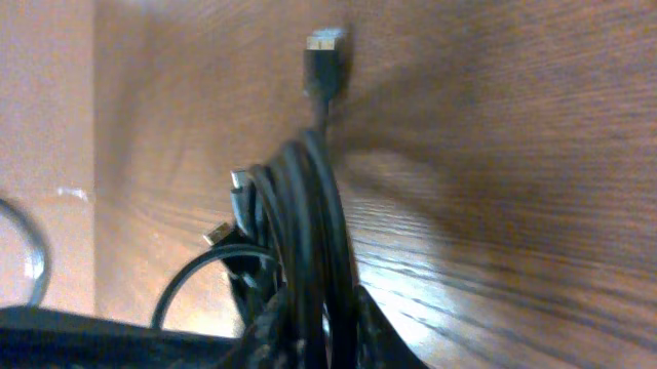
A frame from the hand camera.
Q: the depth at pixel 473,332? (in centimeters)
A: ~10.8 cm
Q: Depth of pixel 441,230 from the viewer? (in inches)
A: ~4.6 in
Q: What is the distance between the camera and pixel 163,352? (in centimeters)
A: ~9.4 cm
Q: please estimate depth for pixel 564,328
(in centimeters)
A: ~9.0 cm
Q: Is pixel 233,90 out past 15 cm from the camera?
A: yes
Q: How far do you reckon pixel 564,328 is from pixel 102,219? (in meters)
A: ~0.712 m
